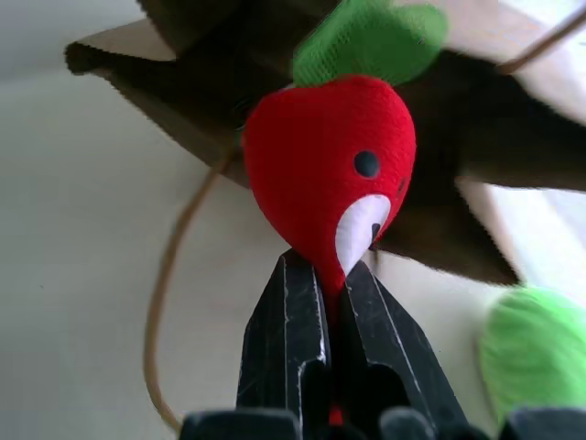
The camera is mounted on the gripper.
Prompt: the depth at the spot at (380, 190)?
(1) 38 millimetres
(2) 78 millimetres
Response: 2

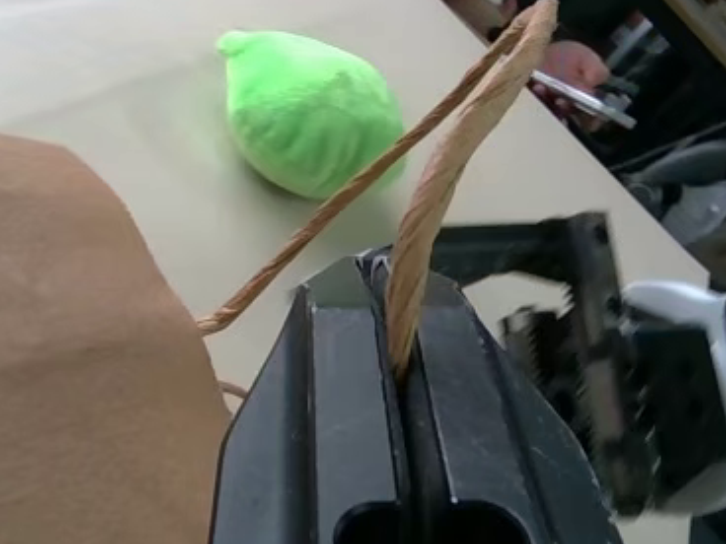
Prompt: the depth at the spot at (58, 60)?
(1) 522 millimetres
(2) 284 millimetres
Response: 2

